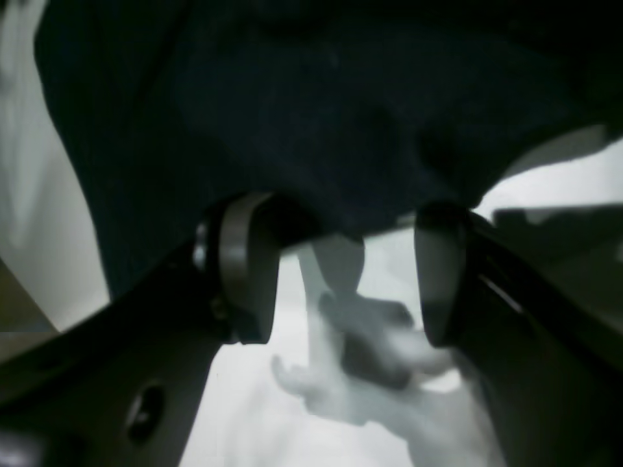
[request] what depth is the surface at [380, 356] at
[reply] 13.1 cm
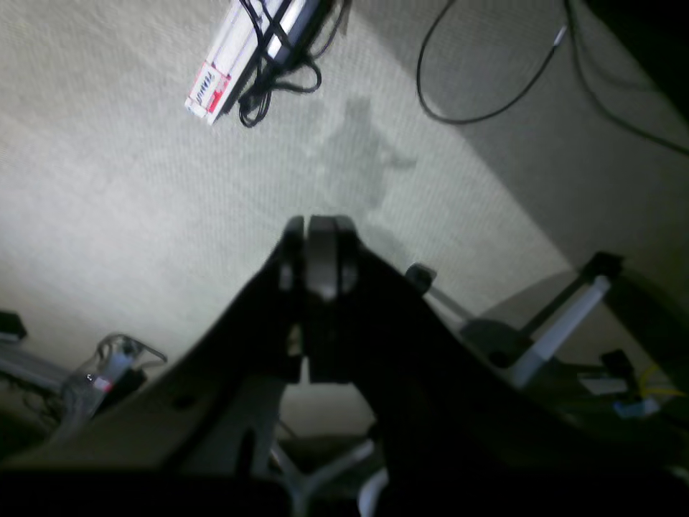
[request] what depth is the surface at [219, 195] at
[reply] 37.7 cm
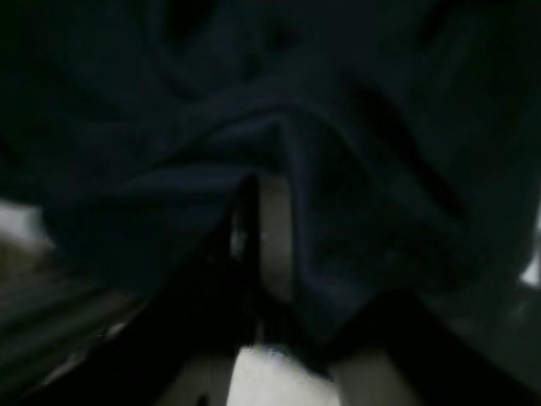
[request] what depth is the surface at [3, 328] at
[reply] 28.1 cm
